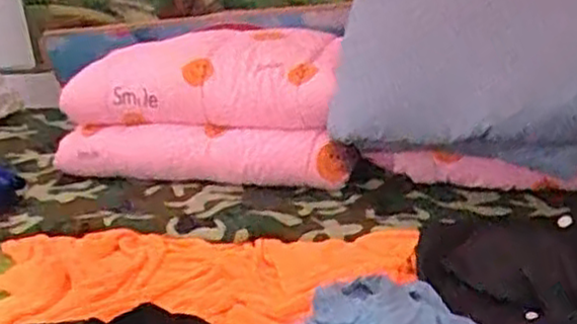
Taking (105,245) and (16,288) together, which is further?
(105,245)

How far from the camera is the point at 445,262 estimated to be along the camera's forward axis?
1.305m

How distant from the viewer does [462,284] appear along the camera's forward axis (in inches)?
51.25

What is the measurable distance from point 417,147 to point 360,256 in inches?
13.79

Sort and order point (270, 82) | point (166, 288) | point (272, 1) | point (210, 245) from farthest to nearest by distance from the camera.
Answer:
point (272, 1)
point (270, 82)
point (210, 245)
point (166, 288)

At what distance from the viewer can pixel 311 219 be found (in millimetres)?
1459

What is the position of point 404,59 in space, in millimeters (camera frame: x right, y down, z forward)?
(246, -218, 1588)

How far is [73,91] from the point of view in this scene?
6.009 feet

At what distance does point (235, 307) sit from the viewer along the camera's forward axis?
1206mm

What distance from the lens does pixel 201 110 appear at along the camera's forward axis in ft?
5.755

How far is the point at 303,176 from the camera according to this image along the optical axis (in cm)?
169.2

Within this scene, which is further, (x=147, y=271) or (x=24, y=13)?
(x=24, y=13)

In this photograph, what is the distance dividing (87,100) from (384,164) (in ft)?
2.419

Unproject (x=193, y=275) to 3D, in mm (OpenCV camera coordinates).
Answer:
(-163, 196, 1310)

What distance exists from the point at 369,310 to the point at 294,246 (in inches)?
12.78

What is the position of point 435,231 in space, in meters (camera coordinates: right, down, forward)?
(0.270, 0.127, 1.377)

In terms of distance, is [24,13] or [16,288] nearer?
[16,288]

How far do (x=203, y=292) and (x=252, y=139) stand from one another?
0.528 meters

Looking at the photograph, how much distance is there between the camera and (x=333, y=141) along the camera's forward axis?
160.4 centimetres

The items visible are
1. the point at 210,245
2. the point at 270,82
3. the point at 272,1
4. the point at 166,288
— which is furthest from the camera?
the point at 272,1

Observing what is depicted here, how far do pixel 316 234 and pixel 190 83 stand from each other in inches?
22.02

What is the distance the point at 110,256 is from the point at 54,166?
0.521 meters

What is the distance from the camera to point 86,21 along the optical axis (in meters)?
2.369
